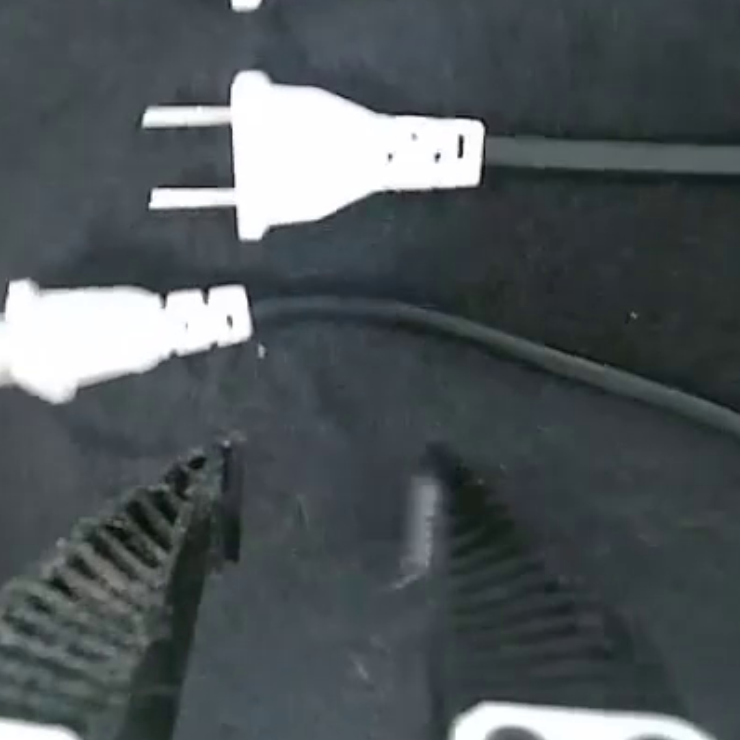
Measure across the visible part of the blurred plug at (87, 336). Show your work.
Physical size ≈ 1.8 cm
Edges: (87, 384), (89, 286)
Apparent size = √((89 - 87)² + (384 - 286)²) = 98 px
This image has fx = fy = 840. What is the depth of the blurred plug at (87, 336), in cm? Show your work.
Distance from the camera = focal length · physical size / apparent size = 840 · 1.8 / 98 = 15.4 cm
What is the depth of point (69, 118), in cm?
13.8
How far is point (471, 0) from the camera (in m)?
0.129
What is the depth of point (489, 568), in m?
0.104
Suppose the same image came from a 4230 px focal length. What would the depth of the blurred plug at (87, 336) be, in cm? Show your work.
Distance from the camera = focal length · physical size / apparent size = 4230 · 1.8 / 98 = 77.7 cm
